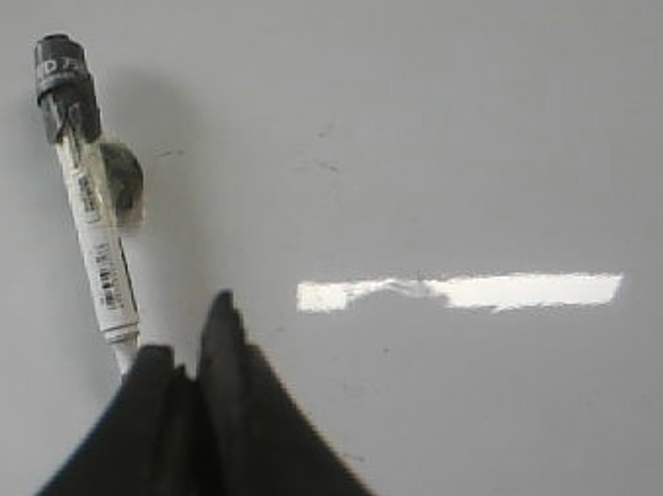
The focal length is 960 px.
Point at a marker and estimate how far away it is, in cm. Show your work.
Position in the image: (65, 81)
Edges: (54, 36), (118, 366)
Span in pixels = √((118 − 54)² + (366 − 36)²) = 336 px
Actual span ≈ 12.4 cm
Depth = focal length × actual span ÷ span in pixels = 960 × 12.4 ÷ 336 = 35.4 cm
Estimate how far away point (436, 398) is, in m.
0.354
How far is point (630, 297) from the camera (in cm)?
35.9
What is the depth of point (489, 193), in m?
0.369
